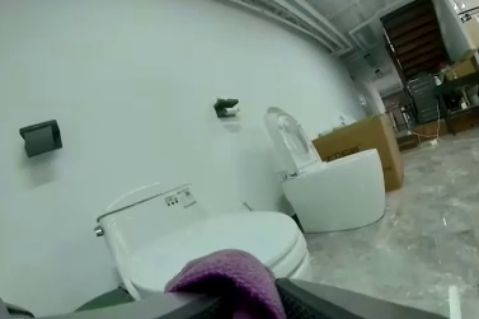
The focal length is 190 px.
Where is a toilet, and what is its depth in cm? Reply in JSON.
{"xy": [339, 195], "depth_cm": 113.6}
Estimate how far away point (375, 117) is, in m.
1.426
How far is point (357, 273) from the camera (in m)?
0.734
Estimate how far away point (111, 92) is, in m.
0.865
